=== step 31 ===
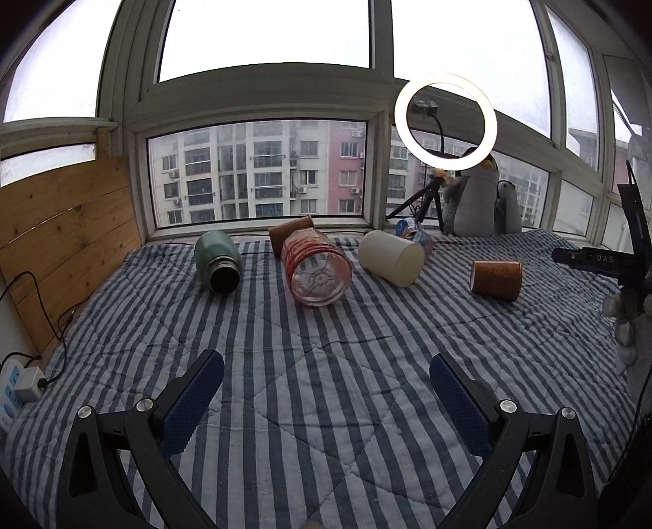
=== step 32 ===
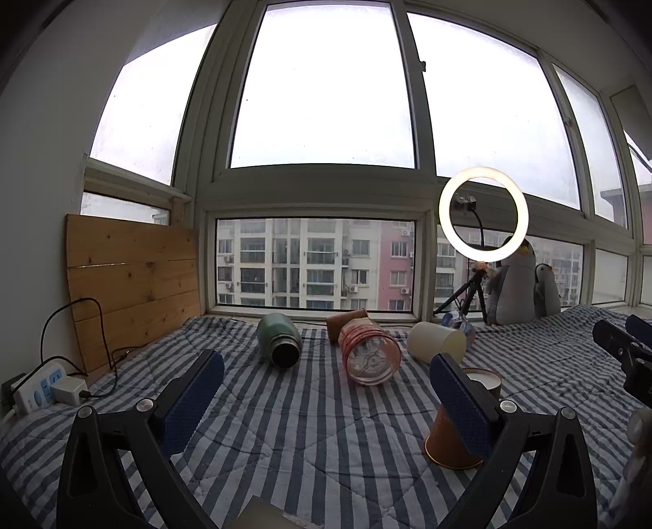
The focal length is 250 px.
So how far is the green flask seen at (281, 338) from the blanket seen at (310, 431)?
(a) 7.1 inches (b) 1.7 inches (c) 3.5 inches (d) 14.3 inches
(a)
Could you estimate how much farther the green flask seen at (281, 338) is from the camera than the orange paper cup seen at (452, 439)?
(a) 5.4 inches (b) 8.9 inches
(b)
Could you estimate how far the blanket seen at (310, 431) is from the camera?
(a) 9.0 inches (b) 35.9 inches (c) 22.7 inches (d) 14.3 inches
(a)
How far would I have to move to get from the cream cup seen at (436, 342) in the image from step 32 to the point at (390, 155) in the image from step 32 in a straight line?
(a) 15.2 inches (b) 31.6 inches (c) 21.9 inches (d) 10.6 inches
(c)
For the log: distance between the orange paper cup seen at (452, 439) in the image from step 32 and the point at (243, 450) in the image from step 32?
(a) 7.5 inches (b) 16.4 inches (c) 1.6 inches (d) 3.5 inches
(a)
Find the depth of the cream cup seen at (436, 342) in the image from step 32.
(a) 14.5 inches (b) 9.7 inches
(a)
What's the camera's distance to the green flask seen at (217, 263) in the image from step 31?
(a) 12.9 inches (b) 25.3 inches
(a)
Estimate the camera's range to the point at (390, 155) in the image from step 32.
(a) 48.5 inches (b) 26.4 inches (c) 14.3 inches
(b)
